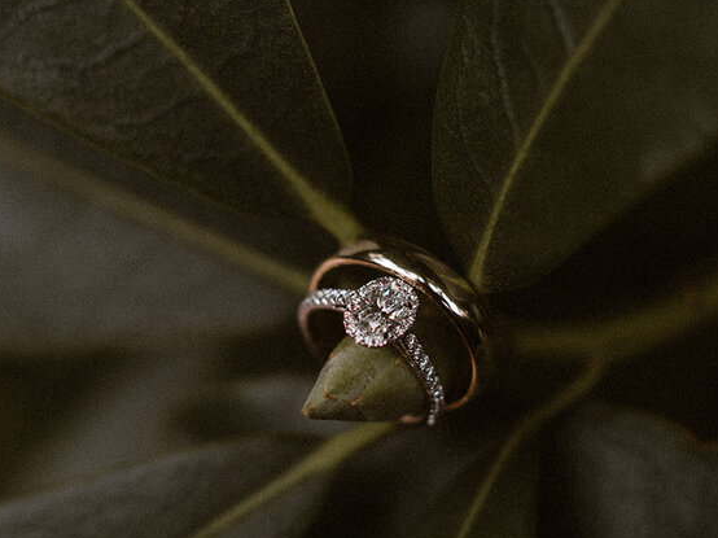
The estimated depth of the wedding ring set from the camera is 13 cm.
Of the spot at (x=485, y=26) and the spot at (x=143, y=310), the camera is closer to the spot at (x=485, y=26).
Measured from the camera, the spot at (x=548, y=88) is 12 cm away.
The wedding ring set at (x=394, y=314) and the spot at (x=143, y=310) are 5 cm apart.
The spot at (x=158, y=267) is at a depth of 17 cm.
